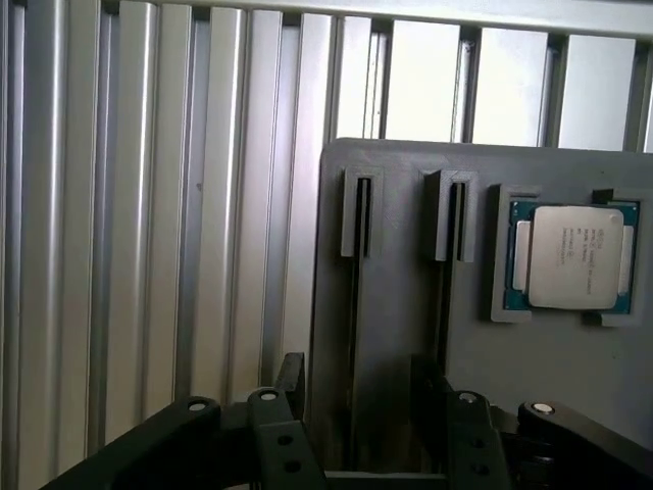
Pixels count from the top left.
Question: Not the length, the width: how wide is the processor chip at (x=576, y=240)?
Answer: About 3.8 cm.

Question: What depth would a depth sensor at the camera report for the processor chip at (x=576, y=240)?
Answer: Maybe 16.2 cm.

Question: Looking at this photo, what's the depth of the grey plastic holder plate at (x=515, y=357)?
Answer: It's roughly 17.9 cm from the lens.

